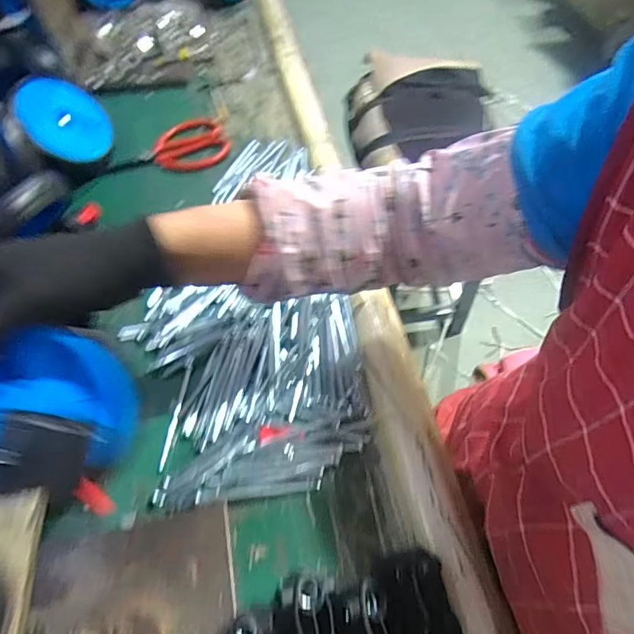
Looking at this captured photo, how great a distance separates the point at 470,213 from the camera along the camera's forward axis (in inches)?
11.44

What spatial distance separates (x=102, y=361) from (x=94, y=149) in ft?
1.469

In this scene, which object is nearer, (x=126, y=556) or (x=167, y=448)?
(x=126, y=556)

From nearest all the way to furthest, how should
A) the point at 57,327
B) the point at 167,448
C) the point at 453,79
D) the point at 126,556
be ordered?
the point at 57,327 → the point at 126,556 → the point at 167,448 → the point at 453,79

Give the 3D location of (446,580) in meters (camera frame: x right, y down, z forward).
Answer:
(0.090, 0.182, 0.336)

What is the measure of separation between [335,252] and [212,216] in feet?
0.295

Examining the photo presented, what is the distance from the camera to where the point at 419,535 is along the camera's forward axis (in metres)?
0.359

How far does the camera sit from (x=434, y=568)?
13.06 inches

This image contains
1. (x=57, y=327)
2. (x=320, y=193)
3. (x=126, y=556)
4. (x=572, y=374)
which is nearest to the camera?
(x=572, y=374)

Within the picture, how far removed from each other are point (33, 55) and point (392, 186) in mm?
613

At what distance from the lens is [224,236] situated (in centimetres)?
32.2

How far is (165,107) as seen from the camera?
2.526 feet

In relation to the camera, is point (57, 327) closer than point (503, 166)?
No

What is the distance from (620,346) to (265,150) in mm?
543

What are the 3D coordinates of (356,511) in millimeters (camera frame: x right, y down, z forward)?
(33, 158, 394)

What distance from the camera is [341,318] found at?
1.564 ft

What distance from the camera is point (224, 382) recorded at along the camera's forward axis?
1.507 feet

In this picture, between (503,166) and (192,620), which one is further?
(192,620)

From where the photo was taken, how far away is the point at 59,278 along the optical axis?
0.967ft

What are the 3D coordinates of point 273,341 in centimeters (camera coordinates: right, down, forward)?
(-4.3, 2.3, 46.3)

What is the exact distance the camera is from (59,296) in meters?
0.299

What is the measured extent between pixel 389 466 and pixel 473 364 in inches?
35.03

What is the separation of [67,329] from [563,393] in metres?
0.306
